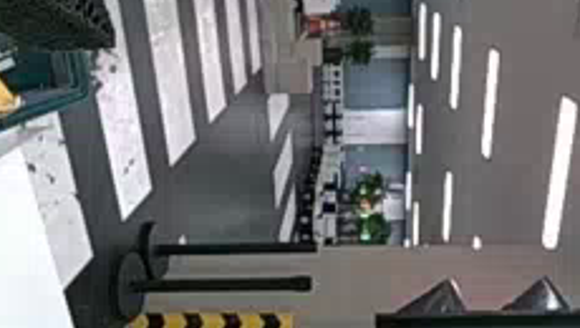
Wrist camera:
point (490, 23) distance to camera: 6.48 m
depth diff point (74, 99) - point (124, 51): -2.30 m
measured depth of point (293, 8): 8.89 m
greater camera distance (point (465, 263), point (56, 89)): point (465, 263)
